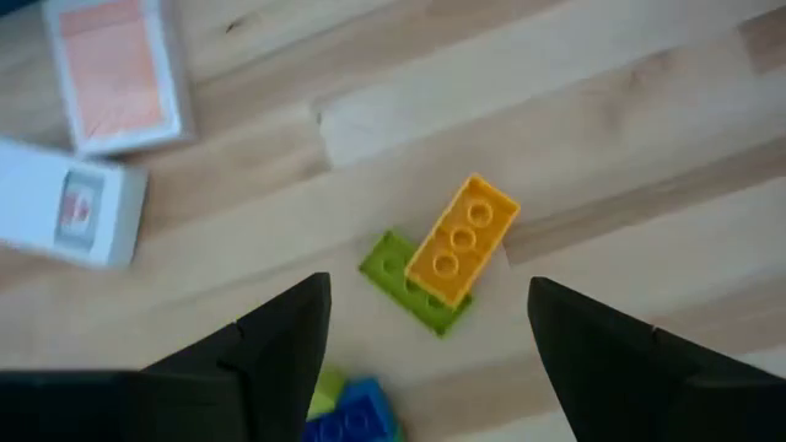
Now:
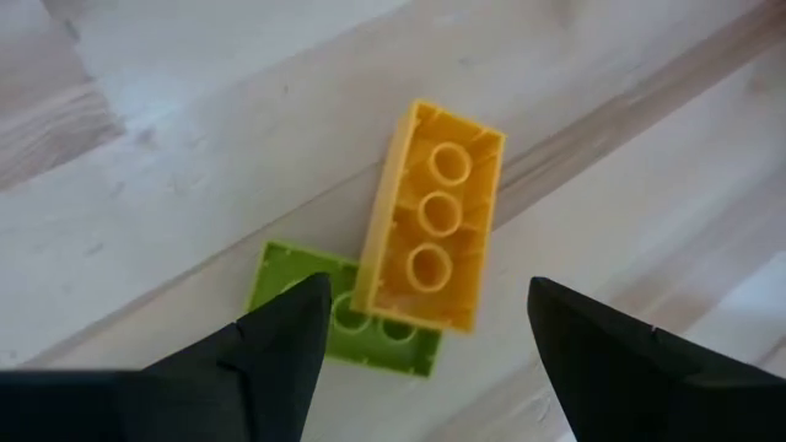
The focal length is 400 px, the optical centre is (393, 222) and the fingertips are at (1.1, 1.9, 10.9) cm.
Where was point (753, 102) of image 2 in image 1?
out of view
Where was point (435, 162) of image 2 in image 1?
[471, 211]
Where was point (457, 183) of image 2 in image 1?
[479, 226]
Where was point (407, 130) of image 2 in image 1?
[460, 189]
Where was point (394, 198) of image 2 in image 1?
[439, 223]
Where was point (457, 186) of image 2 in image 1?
[479, 227]
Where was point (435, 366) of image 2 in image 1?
[452, 328]
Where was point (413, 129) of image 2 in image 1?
[463, 189]
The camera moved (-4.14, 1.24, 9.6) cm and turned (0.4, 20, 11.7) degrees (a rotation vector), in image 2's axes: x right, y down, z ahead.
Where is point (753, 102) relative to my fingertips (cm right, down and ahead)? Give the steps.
Same point in image 1: out of view, so can't triangulate
Depth ≈ 18.6 cm
Right of the camera ≈ 16.9 cm
Down from the camera ≈ -5.6 cm
From the fingertips = (right, down, depth) - fingertips = (16.9, -5.6, 18.6) - (1.1, 1.9, 10.9) = (15.8, -7.5, 7.7) cm
Between the fingers? no
